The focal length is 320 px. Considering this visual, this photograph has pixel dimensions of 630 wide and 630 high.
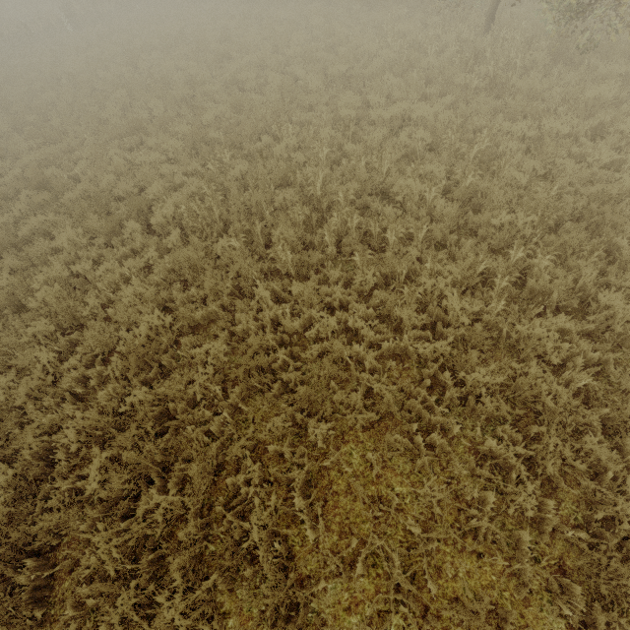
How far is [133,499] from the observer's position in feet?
14.1

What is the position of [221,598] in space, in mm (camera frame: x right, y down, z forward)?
(-1043, 3185, 3533)

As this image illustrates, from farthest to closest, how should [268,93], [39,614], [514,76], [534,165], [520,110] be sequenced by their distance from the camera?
[268,93] > [514,76] > [520,110] > [534,165] > [39,614]

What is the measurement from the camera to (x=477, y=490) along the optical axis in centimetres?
360

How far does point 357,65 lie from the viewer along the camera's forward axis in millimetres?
10398

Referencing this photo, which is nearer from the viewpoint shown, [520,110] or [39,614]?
[39,614]

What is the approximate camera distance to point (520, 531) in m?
3.29

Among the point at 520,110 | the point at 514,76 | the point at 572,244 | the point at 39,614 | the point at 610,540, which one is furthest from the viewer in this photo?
the point at 514,76

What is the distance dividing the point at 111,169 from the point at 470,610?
1211 centimetres

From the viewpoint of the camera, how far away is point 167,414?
4.91 m

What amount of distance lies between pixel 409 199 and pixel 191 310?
16.1ft

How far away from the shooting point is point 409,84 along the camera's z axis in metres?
8.66

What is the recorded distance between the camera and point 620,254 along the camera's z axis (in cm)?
510

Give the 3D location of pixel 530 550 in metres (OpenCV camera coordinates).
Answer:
(2.28, 2.50, 3.35)

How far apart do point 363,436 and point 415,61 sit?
450 inches

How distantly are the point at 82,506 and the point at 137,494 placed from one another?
0.80 meters

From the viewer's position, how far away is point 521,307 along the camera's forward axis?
16.1 feet

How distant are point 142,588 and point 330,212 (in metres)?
6.51

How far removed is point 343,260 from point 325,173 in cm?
236

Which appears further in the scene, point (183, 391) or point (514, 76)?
point (514, 76)

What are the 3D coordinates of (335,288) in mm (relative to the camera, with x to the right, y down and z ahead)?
(345, -446, 5387)

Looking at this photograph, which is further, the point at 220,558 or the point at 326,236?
the point at 326,236

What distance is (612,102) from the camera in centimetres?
749
